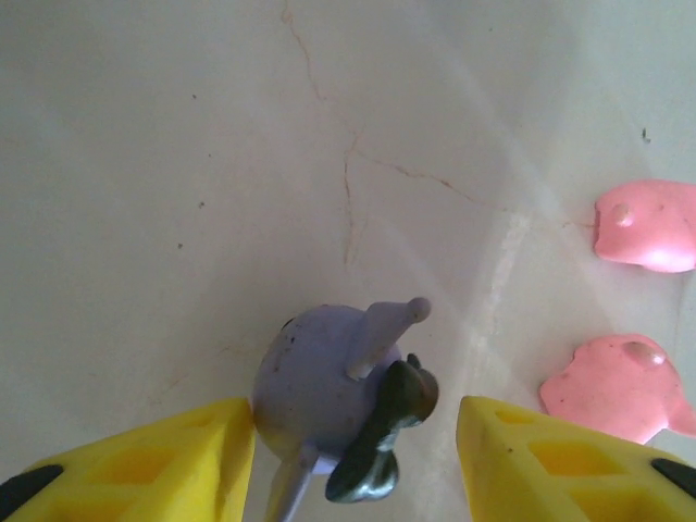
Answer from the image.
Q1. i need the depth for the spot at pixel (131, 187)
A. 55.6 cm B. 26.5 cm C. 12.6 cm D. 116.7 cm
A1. C

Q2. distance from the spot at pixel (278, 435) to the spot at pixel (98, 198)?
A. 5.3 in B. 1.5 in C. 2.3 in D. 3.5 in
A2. D

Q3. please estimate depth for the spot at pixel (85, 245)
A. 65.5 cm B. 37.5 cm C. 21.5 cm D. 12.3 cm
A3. D

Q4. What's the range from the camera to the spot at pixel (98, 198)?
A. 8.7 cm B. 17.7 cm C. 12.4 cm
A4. C

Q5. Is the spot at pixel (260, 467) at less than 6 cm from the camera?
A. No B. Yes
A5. A

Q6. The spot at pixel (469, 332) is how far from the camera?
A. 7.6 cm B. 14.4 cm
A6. B

